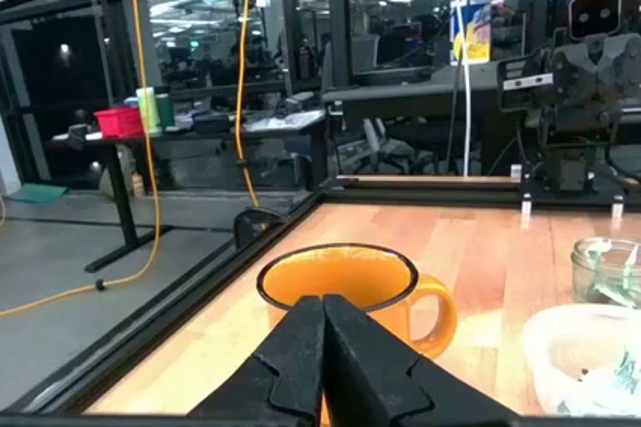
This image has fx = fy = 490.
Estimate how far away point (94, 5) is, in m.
3.754
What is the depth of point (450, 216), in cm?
70.2
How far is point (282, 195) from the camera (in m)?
3.607
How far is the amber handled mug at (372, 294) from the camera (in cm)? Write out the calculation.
Real size: about 14.7 cm
Edge pixels: (260, 273), (455, 311)
Size in the image = sqrt((455 - 260)^2 + (311 - 273)^2) = 199 px
Depth = focal length * real size / size in the image = 490 * 14.7 / 199 = 36.2 cm
